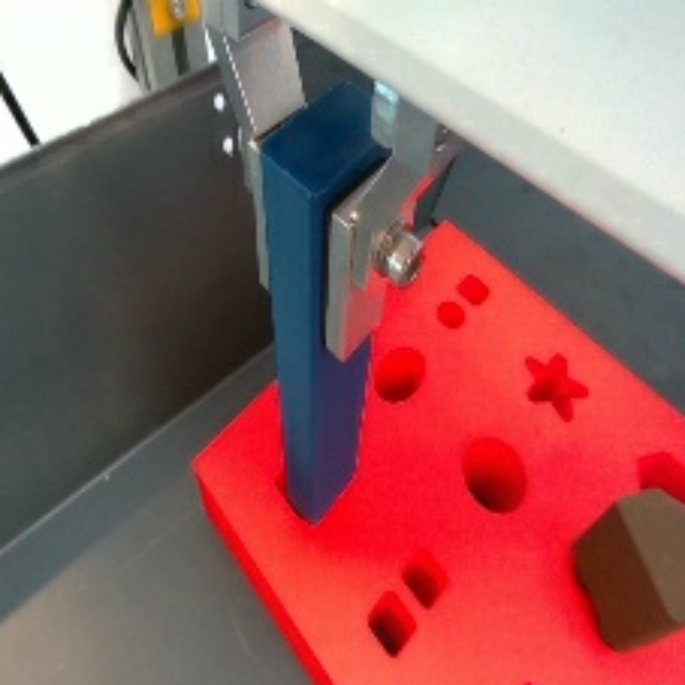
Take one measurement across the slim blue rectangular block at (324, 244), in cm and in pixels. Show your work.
Real span ≈ 15.3 cm
Endpoints: (324, 98), (324, 511)
Span in the image = 511 - 98 = 413 px
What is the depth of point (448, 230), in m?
0.34
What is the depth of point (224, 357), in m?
0.34
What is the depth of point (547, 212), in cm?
35.9
